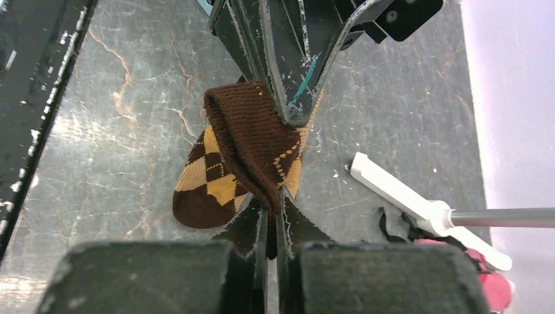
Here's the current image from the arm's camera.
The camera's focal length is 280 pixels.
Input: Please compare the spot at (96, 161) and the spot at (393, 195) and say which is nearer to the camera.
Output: the spot at (96, 161)
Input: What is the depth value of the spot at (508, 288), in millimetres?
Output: approx. 411mm
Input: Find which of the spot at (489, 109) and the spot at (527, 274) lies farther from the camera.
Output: the spot at (489, 109)
